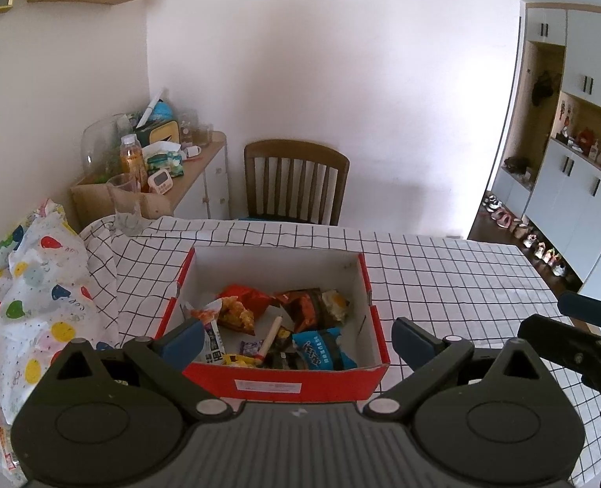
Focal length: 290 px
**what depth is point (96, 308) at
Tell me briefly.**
Looks like 43.4 cm.

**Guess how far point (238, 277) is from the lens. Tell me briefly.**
Point (238, 277) sits about 47.2 cm away.

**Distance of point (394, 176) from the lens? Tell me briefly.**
It's 123.5 cm away.

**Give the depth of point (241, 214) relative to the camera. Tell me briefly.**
I'd estimate 135.4 cm.

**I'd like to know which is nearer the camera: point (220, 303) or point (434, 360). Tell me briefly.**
Point (434, 360), it seems.

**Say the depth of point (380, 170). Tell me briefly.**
The depth is 122.1 cm.

